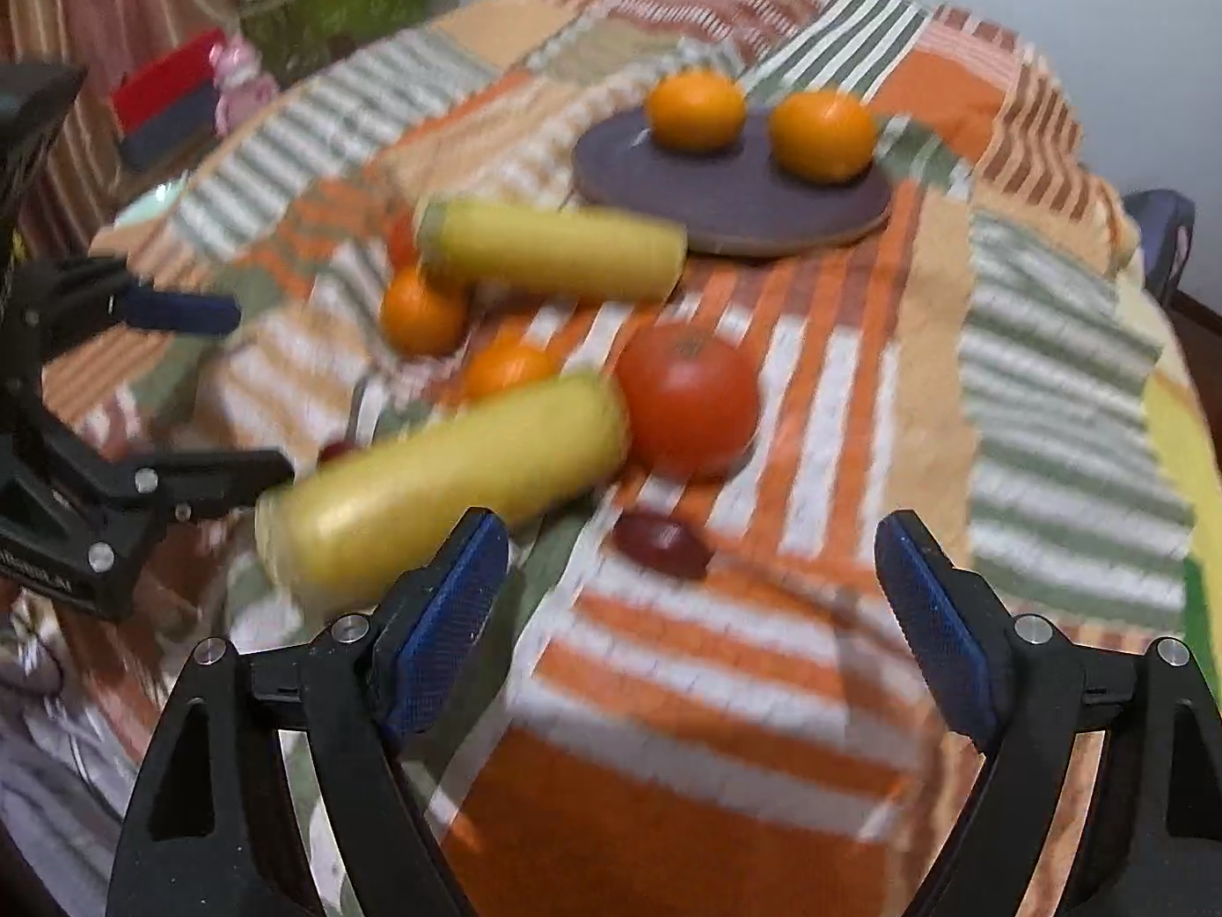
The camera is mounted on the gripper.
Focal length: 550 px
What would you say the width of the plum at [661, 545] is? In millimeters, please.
16 mm
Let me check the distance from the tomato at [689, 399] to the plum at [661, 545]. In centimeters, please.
4.3 cm
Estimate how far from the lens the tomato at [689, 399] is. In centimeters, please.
16.0 cm
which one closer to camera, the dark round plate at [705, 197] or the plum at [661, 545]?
The plum
